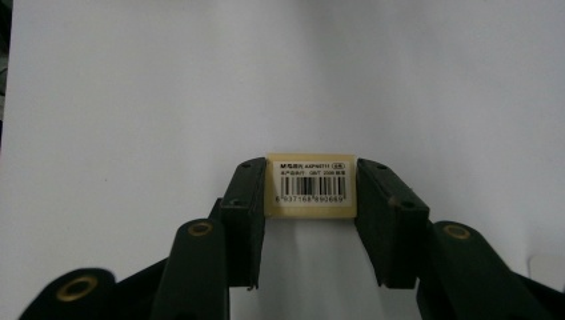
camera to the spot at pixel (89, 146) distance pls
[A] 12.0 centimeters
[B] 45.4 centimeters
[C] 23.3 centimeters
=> A
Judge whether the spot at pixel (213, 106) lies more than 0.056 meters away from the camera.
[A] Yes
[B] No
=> A
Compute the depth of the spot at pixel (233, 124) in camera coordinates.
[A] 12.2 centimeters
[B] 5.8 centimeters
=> A
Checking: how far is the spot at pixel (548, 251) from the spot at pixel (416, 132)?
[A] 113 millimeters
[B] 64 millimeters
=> B
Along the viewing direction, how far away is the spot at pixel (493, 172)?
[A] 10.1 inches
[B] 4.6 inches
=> B
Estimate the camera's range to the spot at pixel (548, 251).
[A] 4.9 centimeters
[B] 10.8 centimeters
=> B
